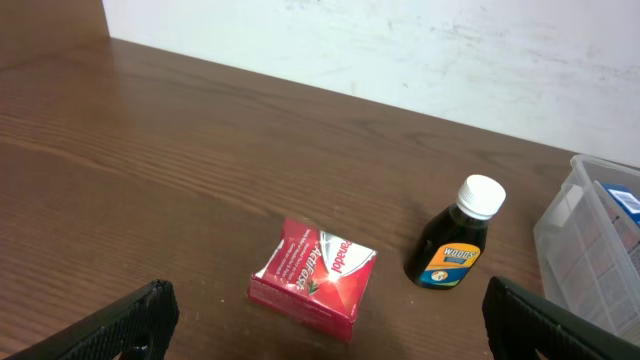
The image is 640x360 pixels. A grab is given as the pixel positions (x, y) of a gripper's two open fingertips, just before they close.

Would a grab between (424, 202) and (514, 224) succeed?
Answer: Yes

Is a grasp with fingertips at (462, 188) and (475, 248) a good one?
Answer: Yes

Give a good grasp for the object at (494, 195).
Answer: [[427, 190], [513, 244]]

